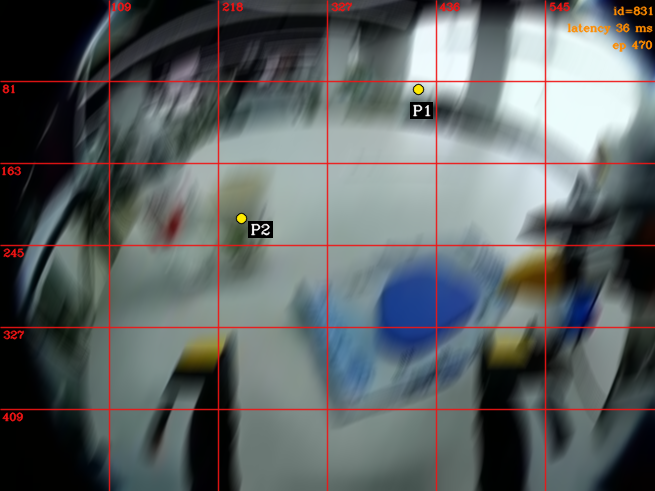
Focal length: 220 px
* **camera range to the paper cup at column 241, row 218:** 169 millimetres
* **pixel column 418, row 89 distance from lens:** 3126 millimetres
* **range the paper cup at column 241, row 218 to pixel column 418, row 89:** 4508 millimetres
